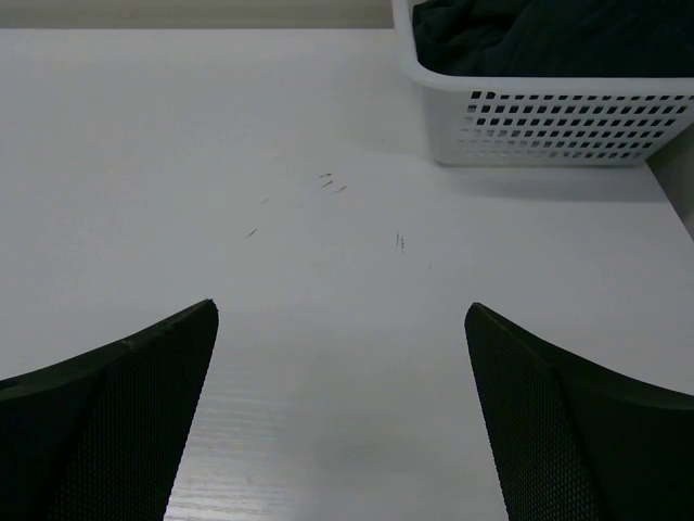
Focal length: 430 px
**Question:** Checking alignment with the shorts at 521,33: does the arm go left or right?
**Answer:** right

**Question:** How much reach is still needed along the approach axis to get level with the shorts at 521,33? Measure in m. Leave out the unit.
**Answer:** 0.280

